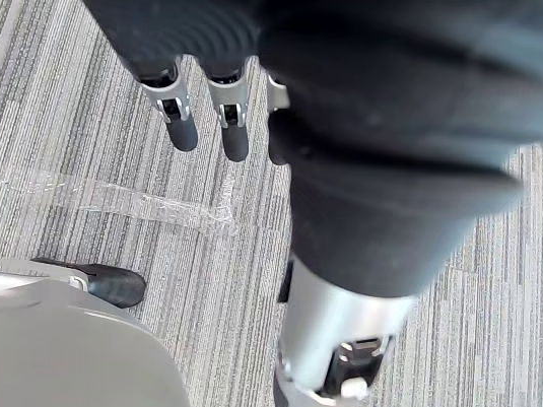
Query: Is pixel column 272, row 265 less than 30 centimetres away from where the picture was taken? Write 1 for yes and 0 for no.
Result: 0
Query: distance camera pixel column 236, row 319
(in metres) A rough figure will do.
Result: 0.61 metres
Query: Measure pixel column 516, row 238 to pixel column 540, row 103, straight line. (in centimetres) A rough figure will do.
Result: 125 centimetres
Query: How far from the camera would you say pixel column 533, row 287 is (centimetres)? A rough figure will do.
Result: 104 centimetres
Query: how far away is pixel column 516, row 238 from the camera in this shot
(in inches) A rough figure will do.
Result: 40 inches
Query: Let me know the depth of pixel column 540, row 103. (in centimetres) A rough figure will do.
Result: 4 centimetres
